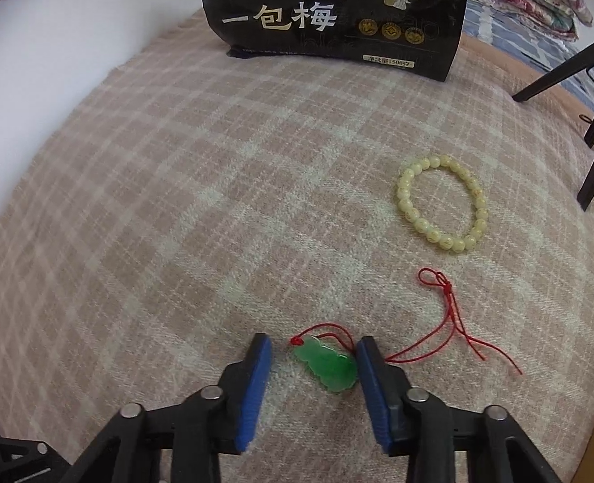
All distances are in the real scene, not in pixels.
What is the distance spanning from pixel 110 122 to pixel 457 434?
1.139ft

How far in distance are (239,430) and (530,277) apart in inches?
6.44

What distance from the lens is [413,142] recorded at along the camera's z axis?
0.531 ft

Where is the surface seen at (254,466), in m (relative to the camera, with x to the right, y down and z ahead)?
(-0.021, 0.101, 0.094)

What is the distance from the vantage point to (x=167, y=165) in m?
0.175

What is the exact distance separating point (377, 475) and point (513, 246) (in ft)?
0.468

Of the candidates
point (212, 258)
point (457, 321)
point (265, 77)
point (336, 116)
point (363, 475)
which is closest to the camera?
point (363, 475)

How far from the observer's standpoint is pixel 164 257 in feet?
0.473

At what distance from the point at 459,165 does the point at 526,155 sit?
82mm

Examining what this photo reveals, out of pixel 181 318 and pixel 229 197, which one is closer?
pixel 181 318

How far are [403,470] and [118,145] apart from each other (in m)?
0.303

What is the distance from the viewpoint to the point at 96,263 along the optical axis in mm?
149

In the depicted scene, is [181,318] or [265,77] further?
[265,77]

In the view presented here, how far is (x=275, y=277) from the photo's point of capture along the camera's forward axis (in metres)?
0.132

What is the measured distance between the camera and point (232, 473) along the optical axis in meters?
0.093

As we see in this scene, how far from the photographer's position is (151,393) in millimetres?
113

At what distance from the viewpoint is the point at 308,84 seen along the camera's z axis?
0.198 metres

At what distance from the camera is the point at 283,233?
14.2 cm

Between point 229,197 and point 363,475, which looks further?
point 229,197

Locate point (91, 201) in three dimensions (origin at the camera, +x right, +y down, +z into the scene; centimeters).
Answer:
(-16.4, -3.7, 17.4)

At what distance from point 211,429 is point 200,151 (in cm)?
16.8

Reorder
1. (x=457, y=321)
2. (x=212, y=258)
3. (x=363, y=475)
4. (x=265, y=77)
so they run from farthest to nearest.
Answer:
(x=265, y=77) > (x=212, y=258) > (x=457, y=321) > (x=363, y=475)

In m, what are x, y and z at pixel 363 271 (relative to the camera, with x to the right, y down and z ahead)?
(0.032, 0.014, 0.128)
